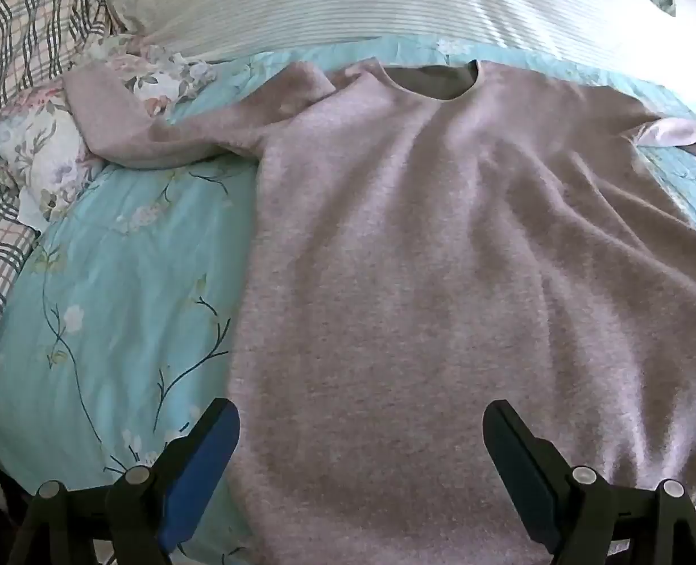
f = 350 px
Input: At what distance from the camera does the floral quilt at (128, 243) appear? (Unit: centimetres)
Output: 29.7
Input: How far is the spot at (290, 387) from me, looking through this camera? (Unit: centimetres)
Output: 18.5
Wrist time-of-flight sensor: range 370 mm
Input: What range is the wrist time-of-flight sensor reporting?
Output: 370 mm
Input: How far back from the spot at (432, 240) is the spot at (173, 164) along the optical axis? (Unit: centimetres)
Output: 12.7
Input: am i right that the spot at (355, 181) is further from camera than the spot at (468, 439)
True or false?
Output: True
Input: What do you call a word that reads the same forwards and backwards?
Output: A palindrome
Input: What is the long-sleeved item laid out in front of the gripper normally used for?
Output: It is normally worn on the upper body as clothing.
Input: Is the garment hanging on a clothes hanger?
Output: No, it is spread out flat rather than hanging.
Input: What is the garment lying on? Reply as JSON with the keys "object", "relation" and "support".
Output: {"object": "garment", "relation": "on", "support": "blue floral bedding"}
